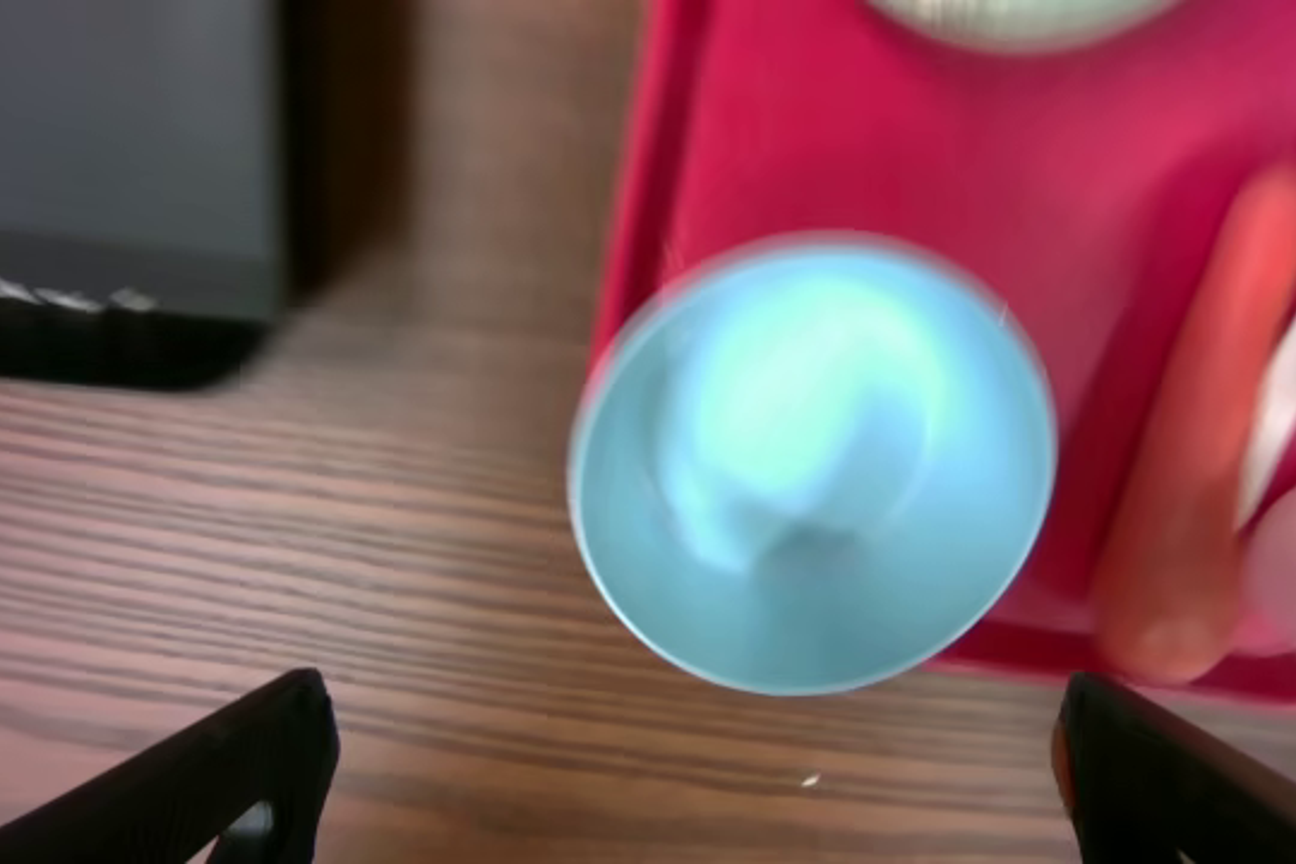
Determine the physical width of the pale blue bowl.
0.118 m
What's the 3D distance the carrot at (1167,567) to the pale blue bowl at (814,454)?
0.107 m
